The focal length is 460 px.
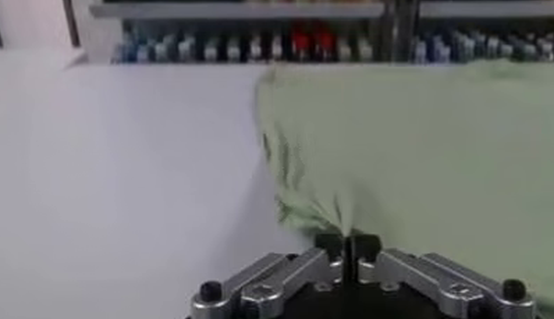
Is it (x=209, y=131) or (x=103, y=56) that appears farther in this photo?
(x=103, y=56)

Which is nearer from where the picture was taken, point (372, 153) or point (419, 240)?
point (419, 240)

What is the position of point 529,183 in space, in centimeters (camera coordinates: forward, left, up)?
(38.6, -22.2, -2.1)

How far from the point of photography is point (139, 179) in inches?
16.26

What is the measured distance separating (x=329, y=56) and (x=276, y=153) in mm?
1107

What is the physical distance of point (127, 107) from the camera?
54.1 cm

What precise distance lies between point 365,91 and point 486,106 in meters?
0.15

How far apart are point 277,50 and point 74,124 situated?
3.446 feet

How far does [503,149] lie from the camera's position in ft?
1.43

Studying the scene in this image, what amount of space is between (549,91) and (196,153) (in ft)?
1.48

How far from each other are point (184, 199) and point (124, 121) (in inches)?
6.80

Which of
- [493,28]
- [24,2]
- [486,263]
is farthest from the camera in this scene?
[24,2]

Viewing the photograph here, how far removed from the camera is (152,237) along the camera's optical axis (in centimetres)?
34.5

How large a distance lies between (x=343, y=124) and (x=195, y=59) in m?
1.10

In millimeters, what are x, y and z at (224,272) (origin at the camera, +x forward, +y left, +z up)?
(313, 34, -74)

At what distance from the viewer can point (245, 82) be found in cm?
60.5

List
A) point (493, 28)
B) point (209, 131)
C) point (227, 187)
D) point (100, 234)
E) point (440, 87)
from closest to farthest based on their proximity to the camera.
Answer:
point (100, 234), point (227, 187), point (209, 131), point (440, 87), point (493, 28)

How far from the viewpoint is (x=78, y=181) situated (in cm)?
41.2

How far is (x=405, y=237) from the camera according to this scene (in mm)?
333

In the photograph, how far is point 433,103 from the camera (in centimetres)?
53.1

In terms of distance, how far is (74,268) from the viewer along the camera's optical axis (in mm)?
322

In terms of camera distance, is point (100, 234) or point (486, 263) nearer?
point (486, 263)

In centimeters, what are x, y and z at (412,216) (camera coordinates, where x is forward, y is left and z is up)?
(35.3, -10.6, -4.4)
